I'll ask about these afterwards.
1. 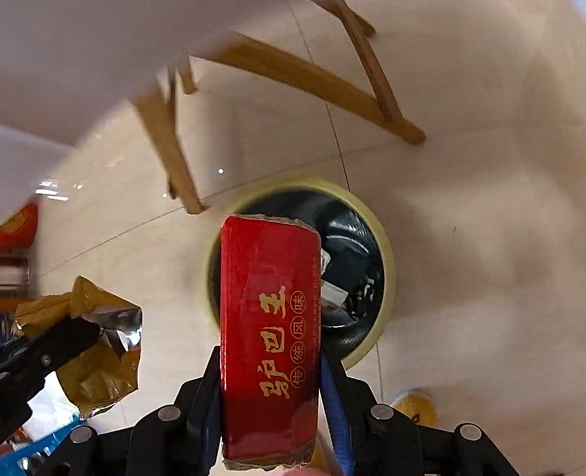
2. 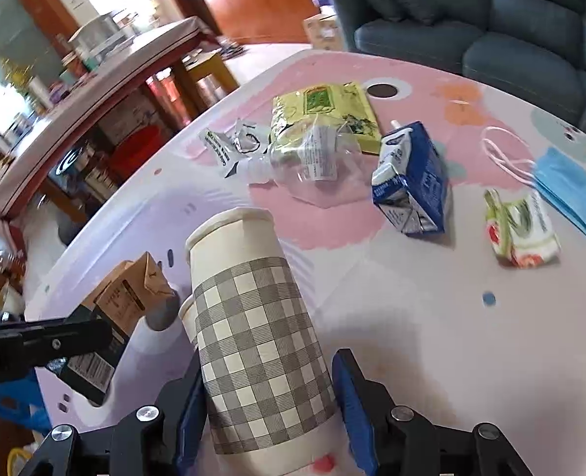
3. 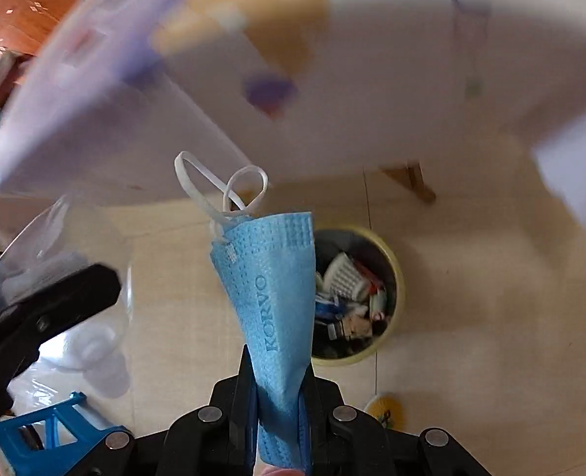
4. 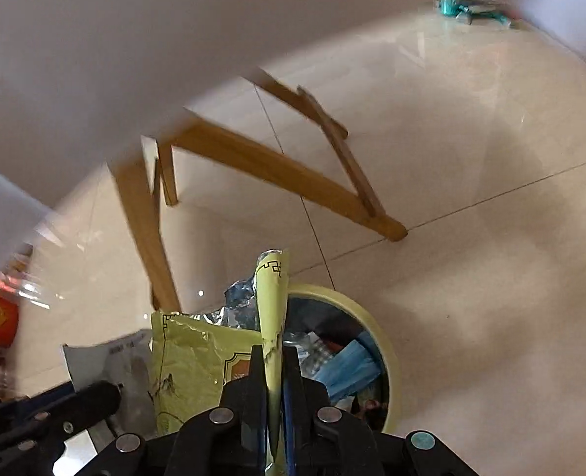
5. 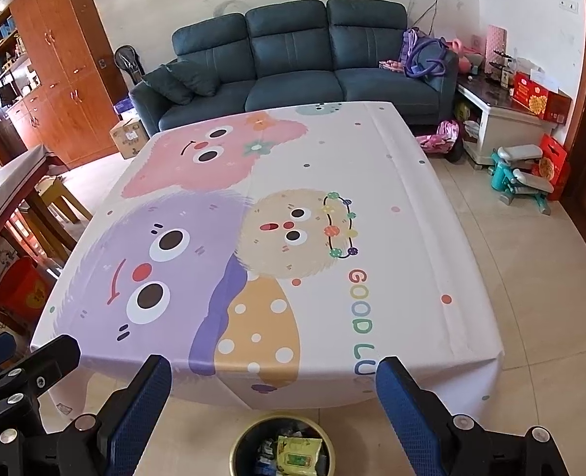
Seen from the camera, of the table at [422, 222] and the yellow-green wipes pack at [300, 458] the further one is the yellow-green wipes pack.
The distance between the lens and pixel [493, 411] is 67.9 cm.
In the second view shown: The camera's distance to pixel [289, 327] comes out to 9.5 cm.
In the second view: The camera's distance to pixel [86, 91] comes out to 83.1 cm.
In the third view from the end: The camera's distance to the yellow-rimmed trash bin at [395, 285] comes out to 46.0 cm.
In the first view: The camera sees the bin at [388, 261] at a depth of 31.0 cm.
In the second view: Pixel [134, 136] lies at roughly 144.2 cm from the camera.
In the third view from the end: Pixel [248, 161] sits 21.9 cm from the camera.
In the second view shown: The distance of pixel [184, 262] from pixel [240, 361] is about 16.4 cm.
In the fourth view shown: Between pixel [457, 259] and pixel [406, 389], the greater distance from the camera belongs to pixel [457, 259].
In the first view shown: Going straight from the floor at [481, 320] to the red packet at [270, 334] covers 52.8 cm.
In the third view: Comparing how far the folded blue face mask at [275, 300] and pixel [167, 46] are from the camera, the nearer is the folded blue face mask at [275, 300].
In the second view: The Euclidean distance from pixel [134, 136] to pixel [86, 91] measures 62.1 cm.
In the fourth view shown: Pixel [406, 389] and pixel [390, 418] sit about 23.9 cm from each other.
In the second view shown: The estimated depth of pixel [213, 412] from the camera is 8.2 cm.
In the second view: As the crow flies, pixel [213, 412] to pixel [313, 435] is 3.3 cm.
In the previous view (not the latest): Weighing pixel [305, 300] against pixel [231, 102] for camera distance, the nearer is pixel [305, 300].
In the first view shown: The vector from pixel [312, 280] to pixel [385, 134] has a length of 55.3 cm.
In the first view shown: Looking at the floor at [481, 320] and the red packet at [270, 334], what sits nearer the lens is the red packet.
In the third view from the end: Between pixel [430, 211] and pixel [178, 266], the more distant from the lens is pixel [178, 266].
